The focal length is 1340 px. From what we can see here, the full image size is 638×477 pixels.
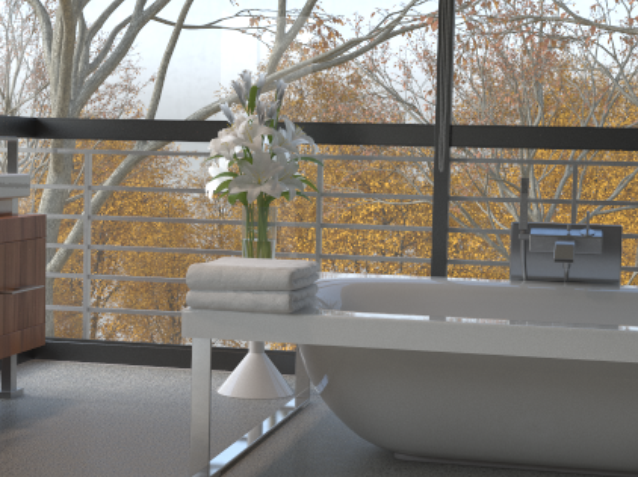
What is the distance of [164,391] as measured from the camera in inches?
208

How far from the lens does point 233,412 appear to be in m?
4.88

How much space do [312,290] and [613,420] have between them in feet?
3.08

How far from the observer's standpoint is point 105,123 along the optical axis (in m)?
5.85

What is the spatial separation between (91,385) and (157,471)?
147cm

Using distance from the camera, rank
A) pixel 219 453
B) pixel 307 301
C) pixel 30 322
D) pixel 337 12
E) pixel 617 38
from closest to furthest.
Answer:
pixel 307 301
pixel 219 453
pixel 30 322
pixel 617 38
pixel 337 12

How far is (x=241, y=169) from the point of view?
5.09 m

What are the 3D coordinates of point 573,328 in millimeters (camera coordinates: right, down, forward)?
(678, 240, 3585)

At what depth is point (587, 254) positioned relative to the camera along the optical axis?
16.1ft

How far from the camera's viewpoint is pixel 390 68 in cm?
747

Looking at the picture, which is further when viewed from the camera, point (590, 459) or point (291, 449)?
point (291, 449)

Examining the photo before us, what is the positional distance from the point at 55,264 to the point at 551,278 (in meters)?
14.6

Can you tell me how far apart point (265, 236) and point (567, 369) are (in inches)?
67.5

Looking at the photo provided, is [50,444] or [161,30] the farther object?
[161,30]

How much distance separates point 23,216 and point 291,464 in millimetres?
1366

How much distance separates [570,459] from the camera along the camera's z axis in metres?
3.99

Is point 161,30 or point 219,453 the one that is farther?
point 161,30

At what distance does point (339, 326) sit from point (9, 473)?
1.07m

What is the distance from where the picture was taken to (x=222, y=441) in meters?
4.40

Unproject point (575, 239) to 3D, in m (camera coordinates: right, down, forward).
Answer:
(0.92, 0.00, 4.85)

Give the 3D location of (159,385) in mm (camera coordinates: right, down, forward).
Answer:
(-645, 596, 5402)

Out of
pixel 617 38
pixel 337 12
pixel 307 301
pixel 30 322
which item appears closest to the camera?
pixel 307 301

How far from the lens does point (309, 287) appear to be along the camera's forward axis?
154 inches
